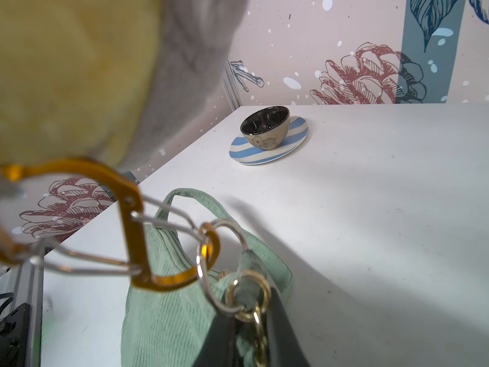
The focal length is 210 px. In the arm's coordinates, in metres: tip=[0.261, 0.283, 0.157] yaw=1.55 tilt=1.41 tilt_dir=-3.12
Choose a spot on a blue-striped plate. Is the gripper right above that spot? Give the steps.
Blue-striped plate: pixel (299, 128)
Where the gripper would land: (250, 299)
Gap right in the image ≈ 0.083 m
Gap up in the image ≈ 0.418 m
Image right, in the arm's axes = (cos(yaw), sin(yaw)) = (cos(1.55), sin(1.55)) = (0.021, 1.000)
Image up, in the arm's axes = (-sin(yaw), cos(yaw)) = (-1.000, 0.021)
Move = gap right * image right + gap up * image up = 0.083 * (0.021, 1.000) + 0.418 * (-1.000, 0.021) = (-0.416, 0.092) m
Goal = tip + move = (0.261, 0.283) + (-0.416, 0.092) = (-0.155, 0.375) m
Length of the move = sqrt((-0.416)^2 + 0.092^2) = 0.426 m
Lined up (within 0.02 m)? 0.426 >= 0.02, so no
